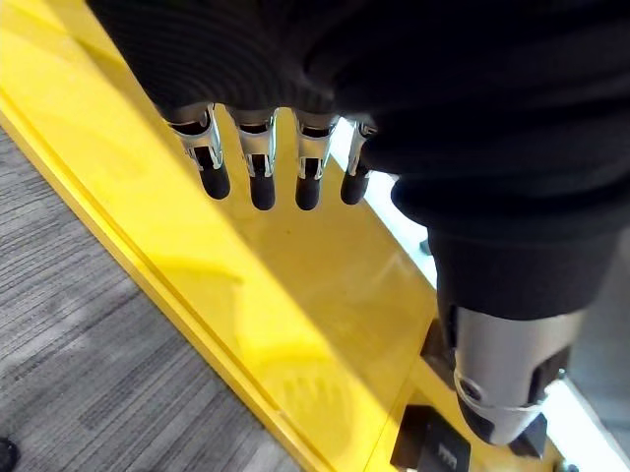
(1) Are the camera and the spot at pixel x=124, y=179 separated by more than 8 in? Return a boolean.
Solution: True
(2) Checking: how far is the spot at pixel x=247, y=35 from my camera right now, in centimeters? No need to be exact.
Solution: Roughly 6 cm from the viewpoint.
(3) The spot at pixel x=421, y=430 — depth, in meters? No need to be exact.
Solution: Estimated at 0.43 m.
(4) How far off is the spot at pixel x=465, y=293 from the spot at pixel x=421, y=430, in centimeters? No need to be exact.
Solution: Approximately 45 cm.
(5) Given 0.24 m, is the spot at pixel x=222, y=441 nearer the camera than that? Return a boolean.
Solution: False
